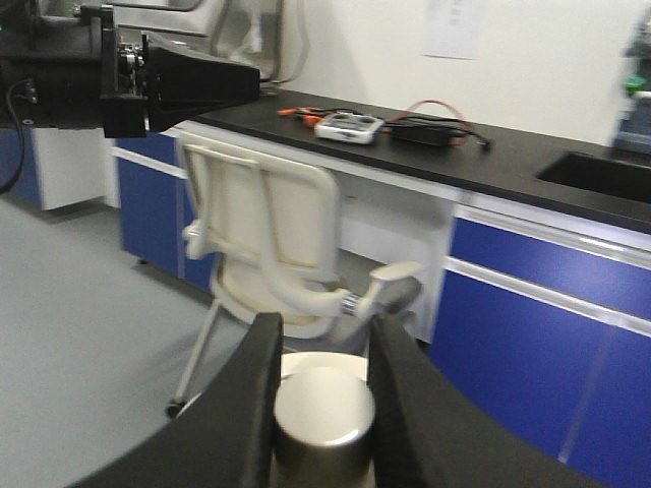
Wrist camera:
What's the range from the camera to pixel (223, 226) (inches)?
Around 43.3in.

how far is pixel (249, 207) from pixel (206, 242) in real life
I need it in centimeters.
About 17.3cm, straight-line.

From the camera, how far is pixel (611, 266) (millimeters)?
Approximately 1065mm.

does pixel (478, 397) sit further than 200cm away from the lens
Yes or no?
No.

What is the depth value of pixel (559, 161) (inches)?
Maybe 56.4in.

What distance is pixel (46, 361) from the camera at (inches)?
The camera is 63.7in from pixel (46, 361).

